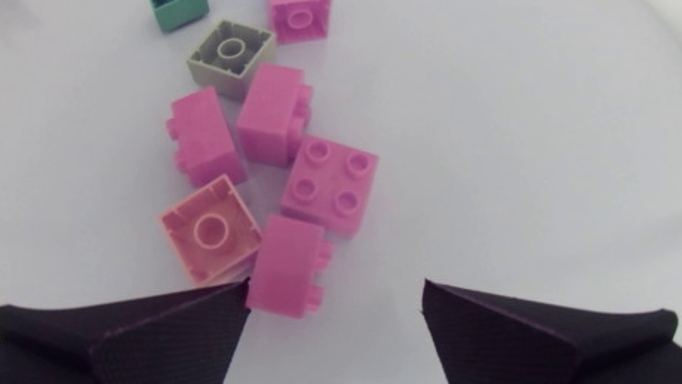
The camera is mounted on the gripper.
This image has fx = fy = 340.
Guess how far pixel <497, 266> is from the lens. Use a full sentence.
The camera's distance to pixel <497, 266> comes out to 0.143 meters.
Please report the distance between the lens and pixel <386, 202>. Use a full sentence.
The z-distance from the camera to pixel <386, 202> is 0.148 meters.
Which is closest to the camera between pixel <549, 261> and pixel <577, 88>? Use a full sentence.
The nearer to the camera, of pixel <549, 261> and pixel <577, 88>, is pixel <549, 261>.
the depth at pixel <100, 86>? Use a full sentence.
Pixel <100, 86> appears at a camera distance of 0.152 meters.
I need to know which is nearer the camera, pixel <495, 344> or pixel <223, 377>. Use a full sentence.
Comparing pixel <495, 344> with pixel <223, 377>, the nearer to the camera is pixel <495, 344>.
